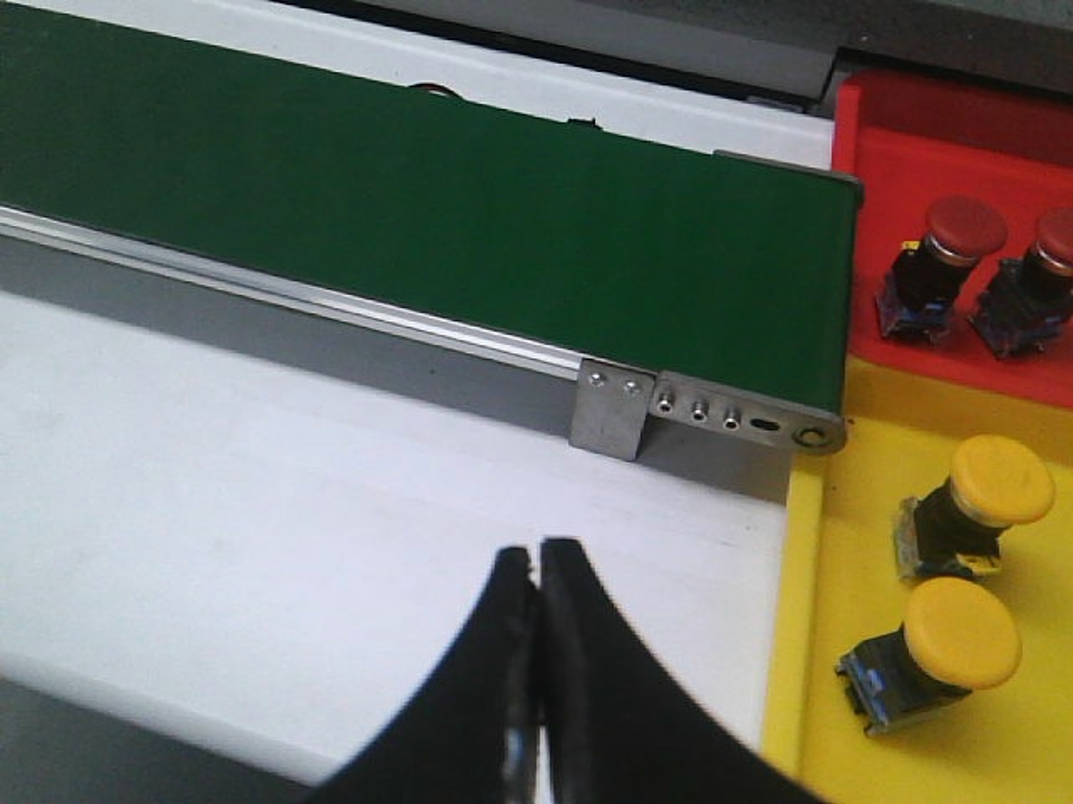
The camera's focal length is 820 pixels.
To approach the yellow button at <963, 637>, should a gripper at the image's centre head left or right in the picture?
right
Turning the picture 90 degrees clockwise into portrait, which half would hold the red button at <966, 226>, the bottom or top?
bottom
